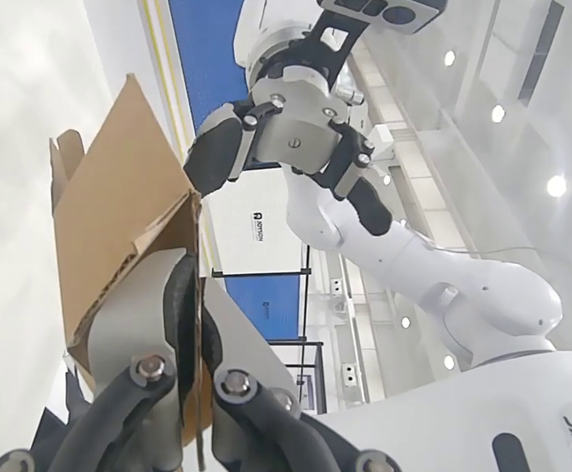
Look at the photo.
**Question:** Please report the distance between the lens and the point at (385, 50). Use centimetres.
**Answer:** 675.1 cm

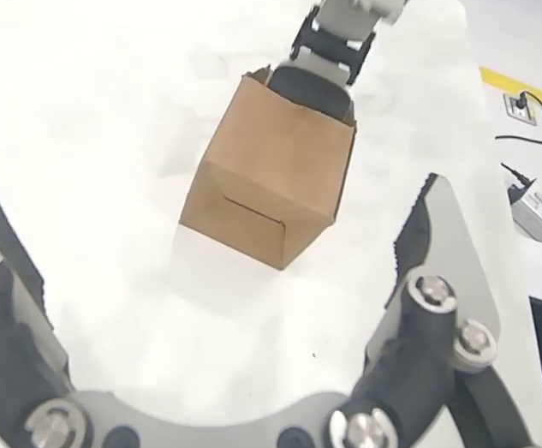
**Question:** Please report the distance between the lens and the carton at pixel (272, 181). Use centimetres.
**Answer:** 23.2 cm

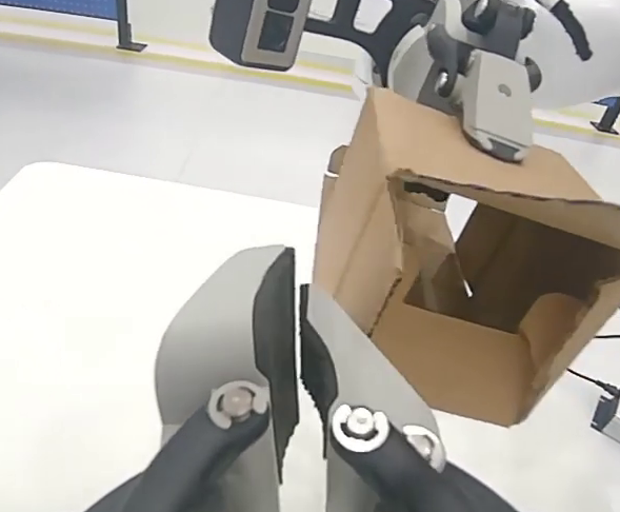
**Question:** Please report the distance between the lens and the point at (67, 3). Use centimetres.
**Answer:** 281.1 cm

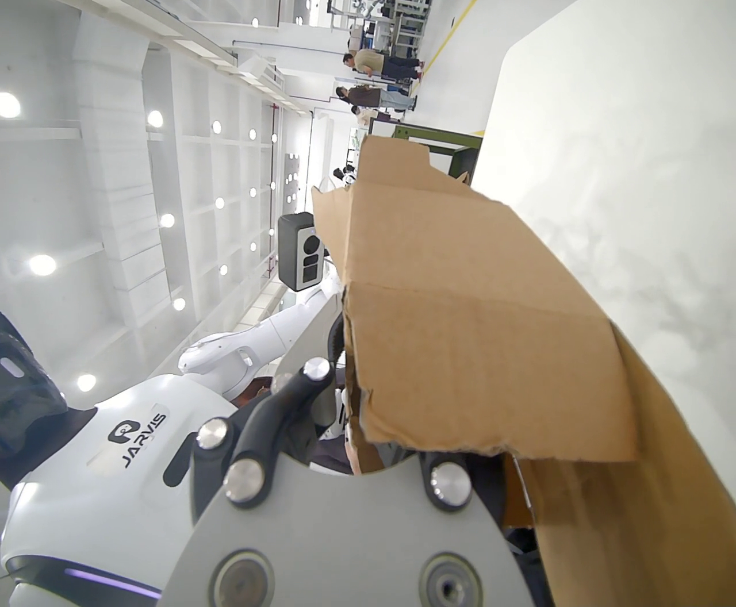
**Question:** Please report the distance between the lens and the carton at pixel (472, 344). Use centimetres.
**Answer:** 7.2 cm

